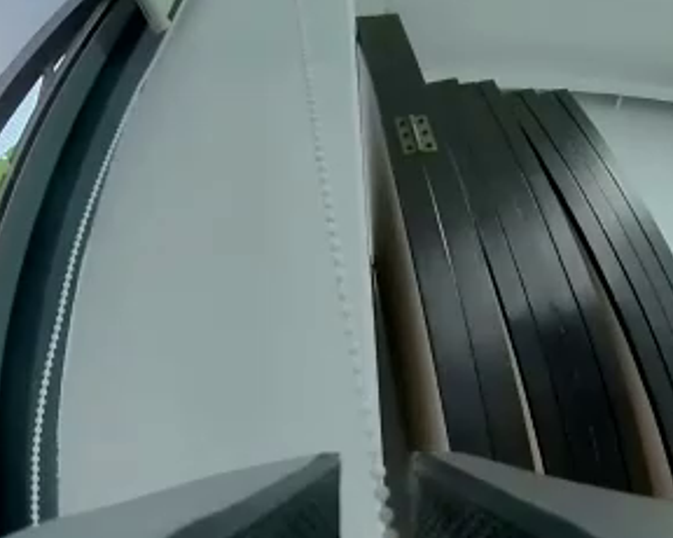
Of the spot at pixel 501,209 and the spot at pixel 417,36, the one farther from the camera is the spot at pixel 417,36.
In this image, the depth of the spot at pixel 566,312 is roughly 360 mm.
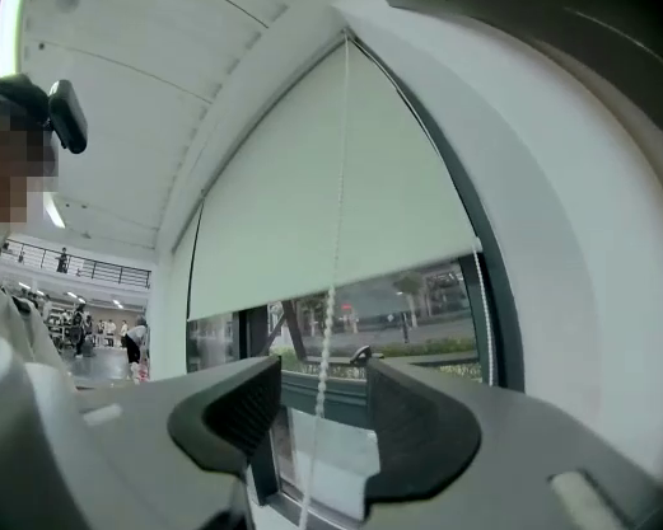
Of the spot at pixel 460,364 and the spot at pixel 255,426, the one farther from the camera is the spot at pixel 460,364.
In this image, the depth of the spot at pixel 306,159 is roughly 598 mm.
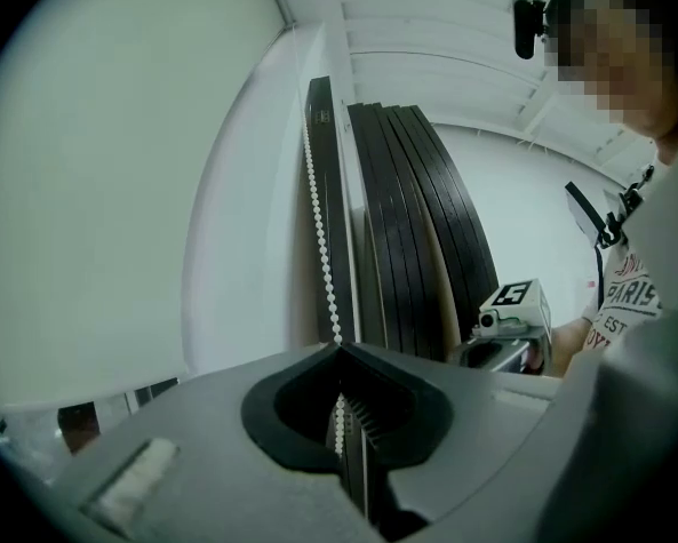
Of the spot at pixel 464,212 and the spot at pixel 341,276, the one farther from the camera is the spot at pixel 464,212.
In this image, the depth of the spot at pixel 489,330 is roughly 180 mm.
